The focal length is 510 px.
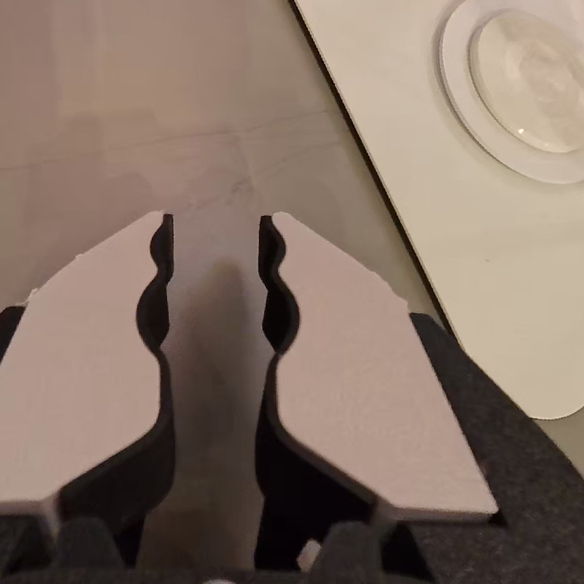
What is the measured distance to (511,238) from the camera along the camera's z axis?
0.200 m

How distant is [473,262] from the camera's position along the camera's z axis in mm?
190

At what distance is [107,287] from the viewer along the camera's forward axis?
0.306 feet

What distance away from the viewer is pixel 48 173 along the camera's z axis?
0.454 ft

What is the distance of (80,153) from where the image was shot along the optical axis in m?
0.143

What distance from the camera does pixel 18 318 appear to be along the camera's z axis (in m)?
0.084
